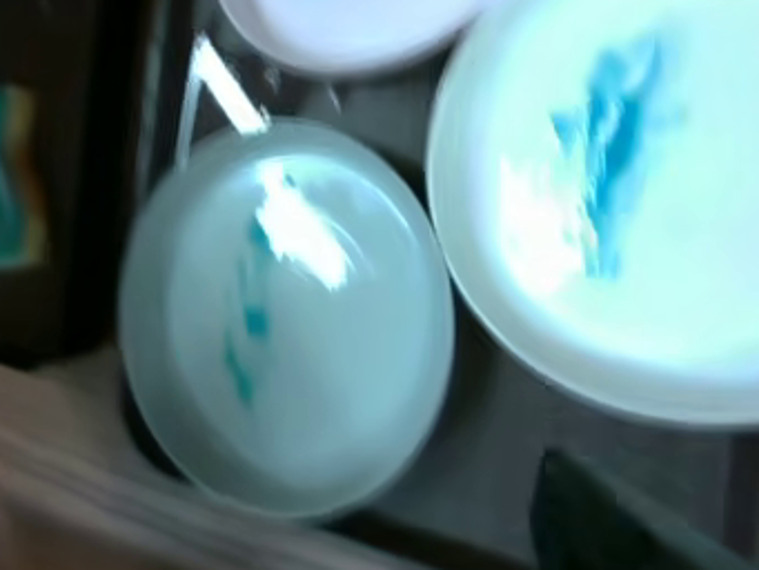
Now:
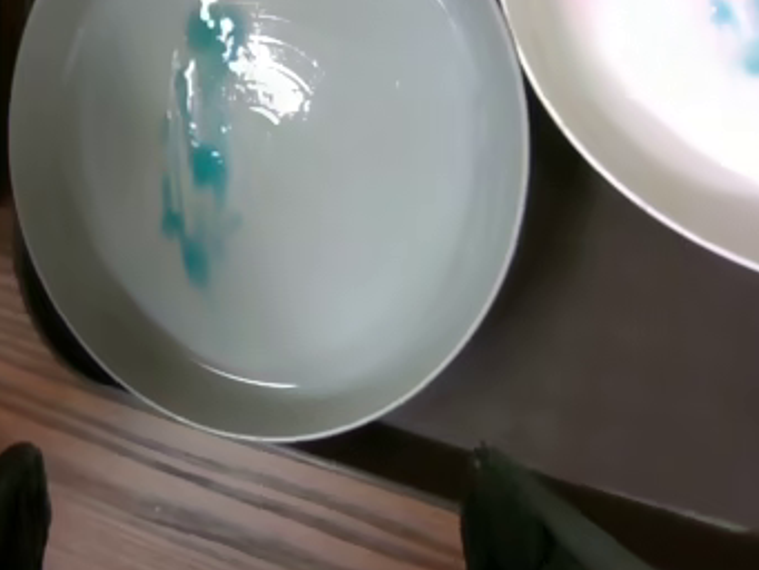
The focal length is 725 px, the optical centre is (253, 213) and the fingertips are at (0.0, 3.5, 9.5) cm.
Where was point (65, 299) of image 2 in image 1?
[151, 411]
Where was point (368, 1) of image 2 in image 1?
[361, 220]
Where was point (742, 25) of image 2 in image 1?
[580, 248]
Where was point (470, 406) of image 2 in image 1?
[430, 500]
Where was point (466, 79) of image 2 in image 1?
[420, 273]
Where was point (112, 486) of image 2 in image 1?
[173, 569]
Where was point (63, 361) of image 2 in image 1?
[146, 462]
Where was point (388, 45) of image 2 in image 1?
[373, 249]
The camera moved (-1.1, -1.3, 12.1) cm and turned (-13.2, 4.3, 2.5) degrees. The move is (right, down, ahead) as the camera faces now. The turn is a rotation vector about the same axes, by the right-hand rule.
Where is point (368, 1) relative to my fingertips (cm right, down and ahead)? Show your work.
In image 1: (361, 220)
Lens distortion: small
Corrected for the turn = (361, 220) rotated by (13.2, -4.3, -2.5) degrees = (304, 47)
Disparity in x = 304 - 368 = -64 px
Pixels from centre = 304 - 253 = 51 px
Depth = (focal length * move right - pixels from centre * move ahead) / disparity = (725 * (-1.1) - 51 * 12.1) / (-64) = (-797.5 - 617.1) / (-64) = -1414.6 / (-64) = 22.1 cm
Right of the camera = (x - centre x) * depth / focal length = (368 - 253) * 22.1 / 725 = 3.5 cm
Down from the camera = (y - centre y) * depth / focal length = (1 - 213) * 22.1 / 725 = -6.5 cm
From the fingertips = (right, down, depth) - fingertips = (3.5, -6.5, 22.1) - (0.0, 3.5, 9.5) = (3.5, -10.0, 12.6) cm
Between the fingers? no
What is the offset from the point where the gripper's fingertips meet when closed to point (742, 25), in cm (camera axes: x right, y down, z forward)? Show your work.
In image 1: (580, 248)
Lens distortion: small
Corrected for the turn = (580, 248) rotated by (13.2, -4.3, -2.5) degrees = (519, 68)
Disparity in x = 519 - 742 = -223 px
Pixels from centre = 519 - 253 = 266 px
Depth = (focal length * move right - pixels from centre * move ahead) / disparity = (725 * (-1.1) - 266 * 12.1) / (-223) = (-797.5 - 3218.6) / (-223) = -4016.1 / (-223) = 18.0 cm
Right of the camera ~ 12.3 cm
Down from the camera ~ -4.7 cm
From the fingertips = (right, down, depth) - fingertips = (12.3, -4.7, 18.0) - (0.0, 3.5, 9.5) = (12.3, -8.2, 8.5) cm
Between the fingers? no
